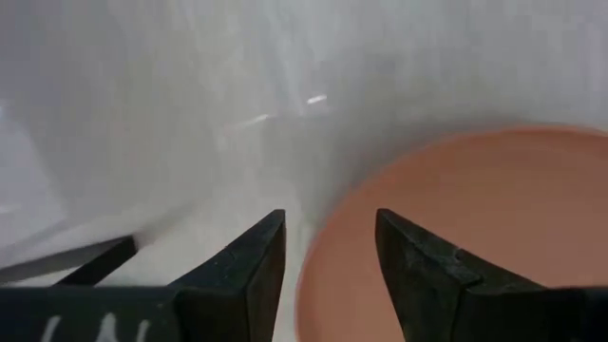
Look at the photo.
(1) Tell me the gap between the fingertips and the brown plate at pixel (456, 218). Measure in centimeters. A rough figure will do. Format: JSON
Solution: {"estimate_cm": 7}
